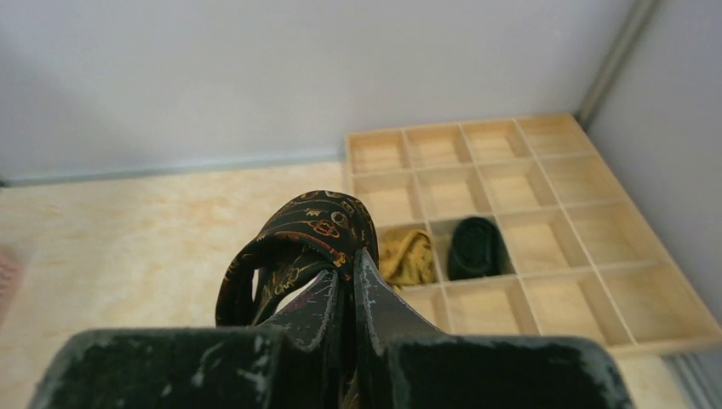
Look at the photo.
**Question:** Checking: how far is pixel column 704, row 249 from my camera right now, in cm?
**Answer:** Close to 49.3 cm.

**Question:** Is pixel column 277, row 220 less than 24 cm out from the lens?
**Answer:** yep

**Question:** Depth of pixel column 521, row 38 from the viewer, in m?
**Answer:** Its depth is about 0.597 m.

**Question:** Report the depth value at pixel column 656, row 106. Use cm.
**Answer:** Roughly 55.2 cm.

